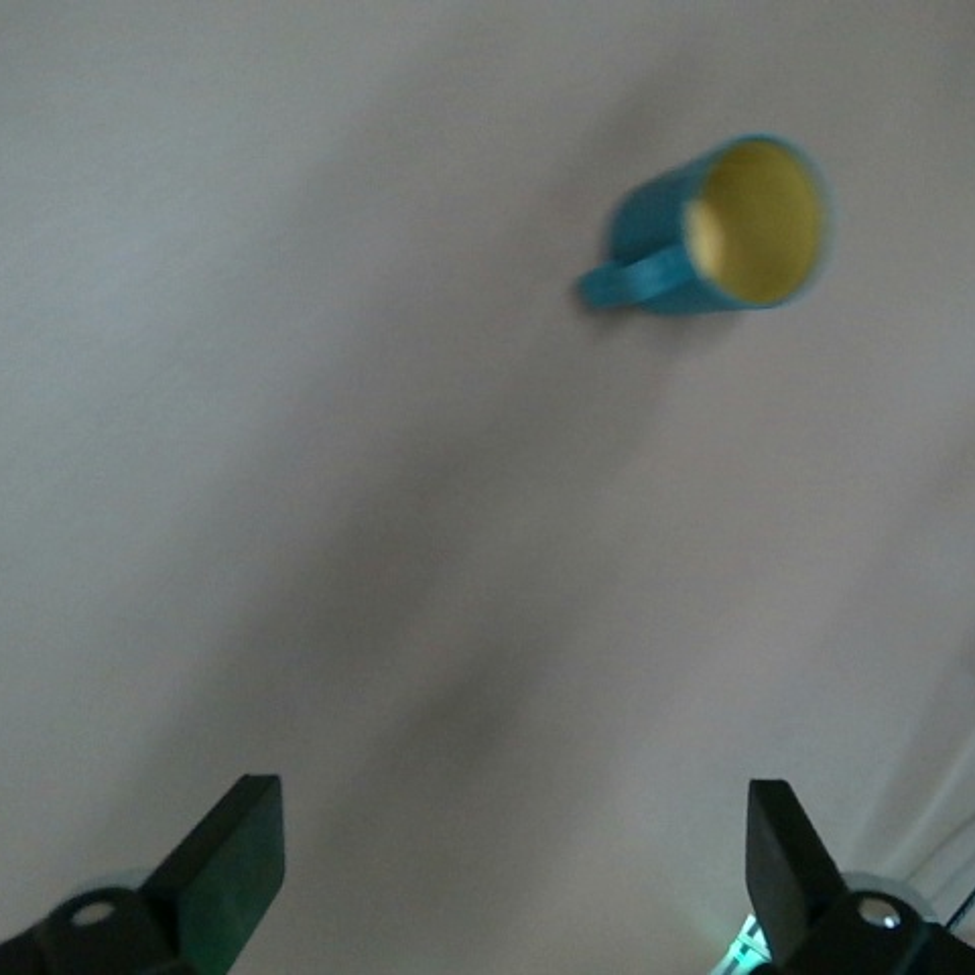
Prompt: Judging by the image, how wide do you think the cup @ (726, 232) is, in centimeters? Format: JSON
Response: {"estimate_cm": 7.1}

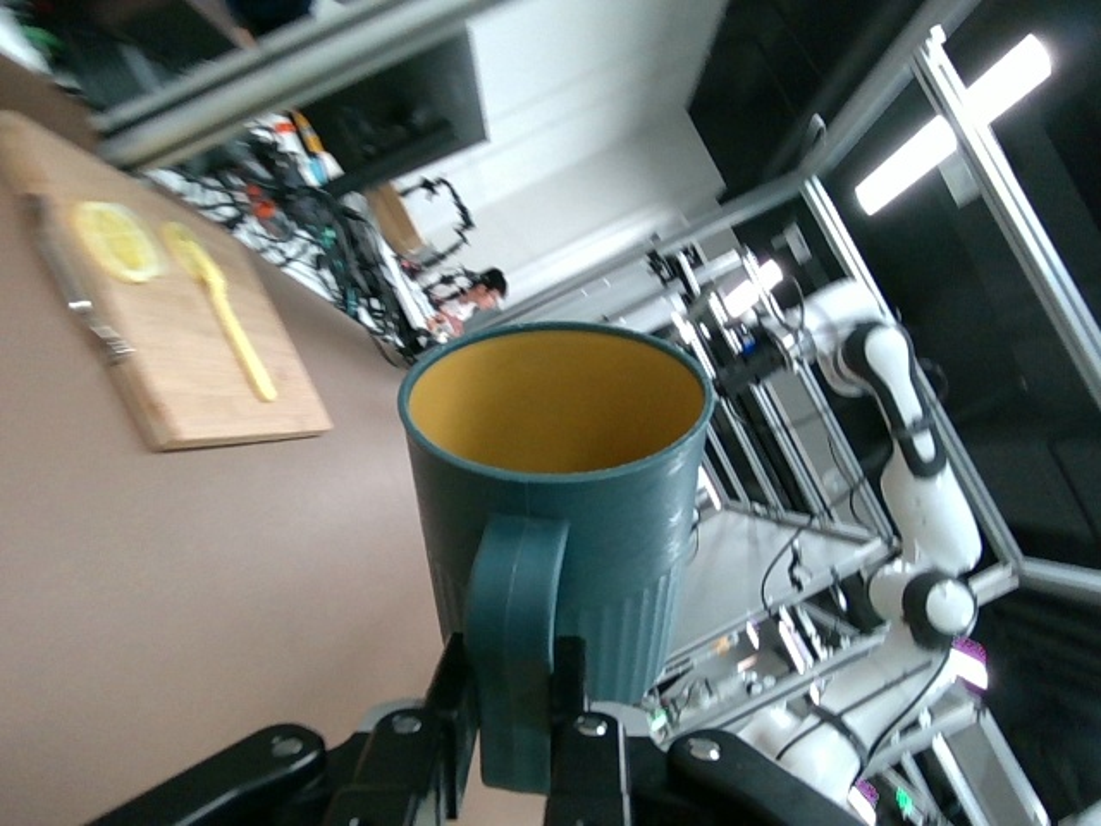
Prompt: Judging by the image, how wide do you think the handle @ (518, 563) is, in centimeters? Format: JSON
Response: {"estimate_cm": 1.7}

